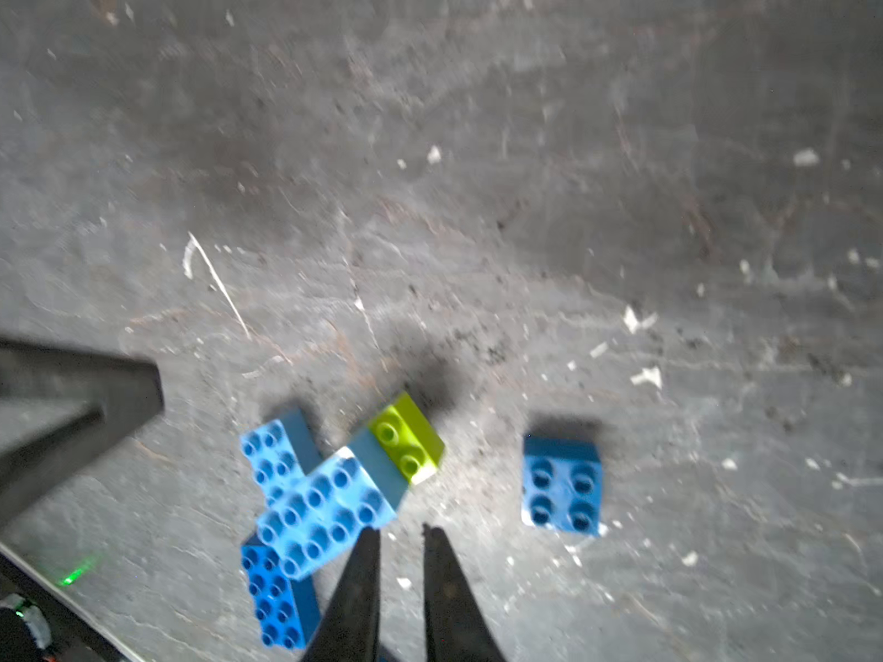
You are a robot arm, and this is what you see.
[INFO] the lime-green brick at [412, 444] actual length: 3cm
